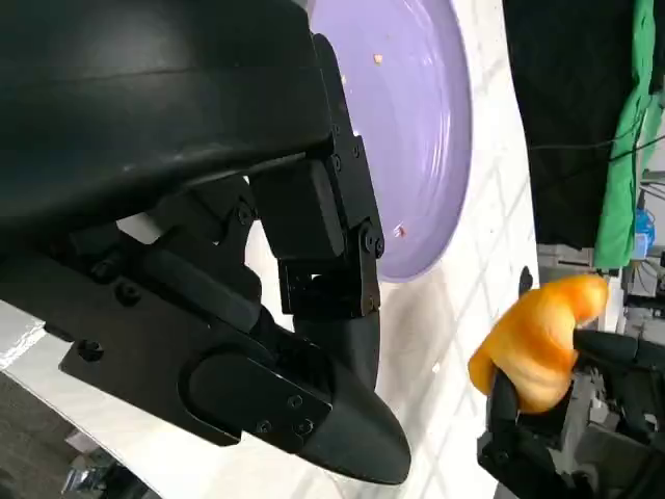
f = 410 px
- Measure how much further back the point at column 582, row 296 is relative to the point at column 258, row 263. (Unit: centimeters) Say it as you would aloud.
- Four centimetres.
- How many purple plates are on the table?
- There is one purple plate.
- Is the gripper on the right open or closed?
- It's closed around a piece of bread.
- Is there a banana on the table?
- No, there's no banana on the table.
